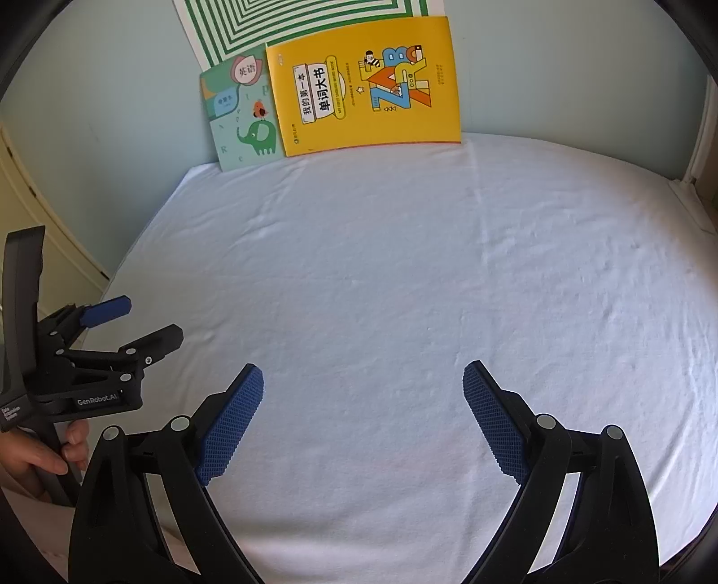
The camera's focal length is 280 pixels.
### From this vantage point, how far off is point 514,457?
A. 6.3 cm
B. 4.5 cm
A

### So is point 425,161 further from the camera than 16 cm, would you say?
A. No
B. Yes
B

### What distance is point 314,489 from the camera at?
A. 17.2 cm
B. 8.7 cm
A

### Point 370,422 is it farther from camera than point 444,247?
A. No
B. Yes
A

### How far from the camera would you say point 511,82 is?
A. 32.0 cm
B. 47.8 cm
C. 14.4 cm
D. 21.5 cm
A

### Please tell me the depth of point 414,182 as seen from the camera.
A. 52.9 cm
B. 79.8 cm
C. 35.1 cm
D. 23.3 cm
C

